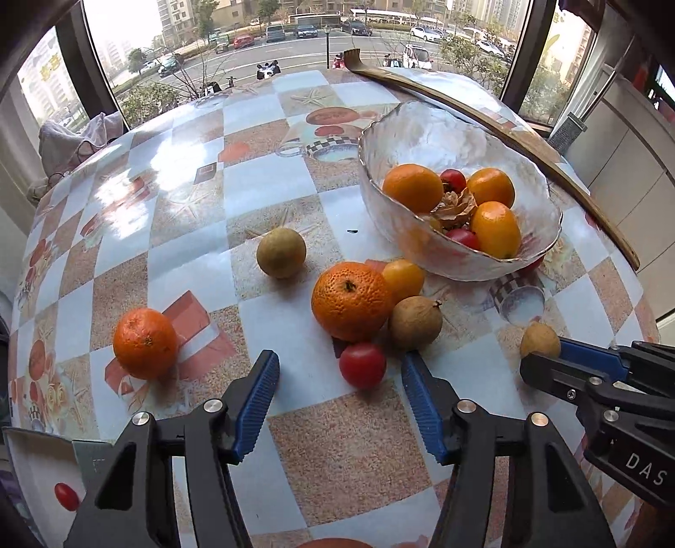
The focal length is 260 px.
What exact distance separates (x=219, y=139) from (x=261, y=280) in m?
0.172

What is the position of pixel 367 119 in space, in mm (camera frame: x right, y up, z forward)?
(27, 164, 215)

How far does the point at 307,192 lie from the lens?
171 mm

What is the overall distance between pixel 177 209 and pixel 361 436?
0.199 m

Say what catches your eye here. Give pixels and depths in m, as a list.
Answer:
- brown longan (416, 323): 0.109 m
- large mandarin (352, 302): 0.107 m
- greenish longan (282, 252): 0.127 m
- yellow kumquat (403, 278): 0.123 m
- small mandarin (146, 344): 0.098 m
- red cherry tomato (363, 365): 0.107 m

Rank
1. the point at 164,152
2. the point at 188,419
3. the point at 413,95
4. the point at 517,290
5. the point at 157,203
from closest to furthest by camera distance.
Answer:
the point at 188,419, the point at 517,290, the point at 157,203, the point at 164,152, the point at 413,95

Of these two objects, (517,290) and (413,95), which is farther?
(413,95)

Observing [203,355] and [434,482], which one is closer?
[434,482]

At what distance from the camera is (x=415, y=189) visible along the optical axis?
0.133m

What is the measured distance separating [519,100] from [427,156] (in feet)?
4.331

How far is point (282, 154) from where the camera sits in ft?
0.625

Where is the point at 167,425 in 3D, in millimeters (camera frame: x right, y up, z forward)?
(-58, -46, 64)

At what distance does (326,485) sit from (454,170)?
0.666ft

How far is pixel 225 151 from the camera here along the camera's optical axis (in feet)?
0.641

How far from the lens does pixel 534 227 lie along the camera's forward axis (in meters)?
0.127

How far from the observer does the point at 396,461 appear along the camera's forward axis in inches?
4.06

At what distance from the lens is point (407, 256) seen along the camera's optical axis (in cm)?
13.1

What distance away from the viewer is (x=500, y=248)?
0.406 ft
